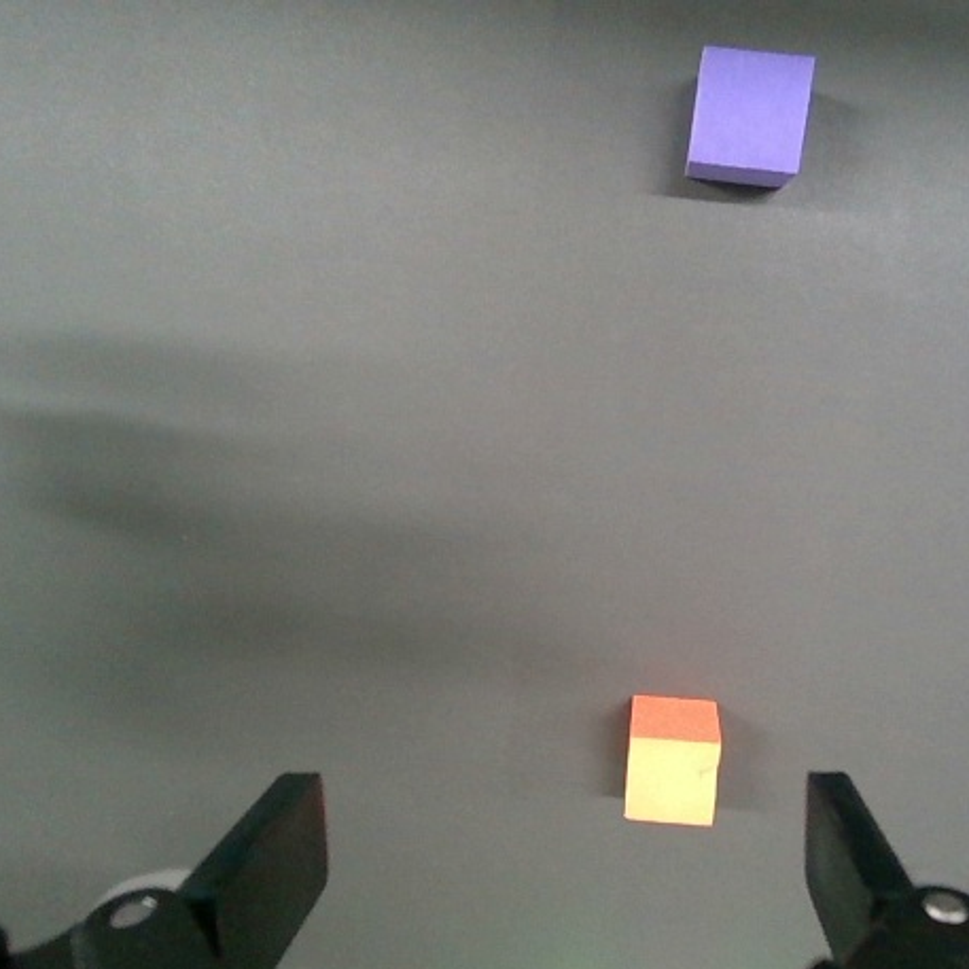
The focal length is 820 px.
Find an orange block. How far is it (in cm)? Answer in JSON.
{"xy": [671, 760], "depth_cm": 54.4}
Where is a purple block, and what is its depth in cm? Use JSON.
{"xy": [749, 115], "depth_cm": 45.5}
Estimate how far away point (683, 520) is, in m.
0.56
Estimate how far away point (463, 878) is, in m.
0.64
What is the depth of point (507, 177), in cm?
51.9
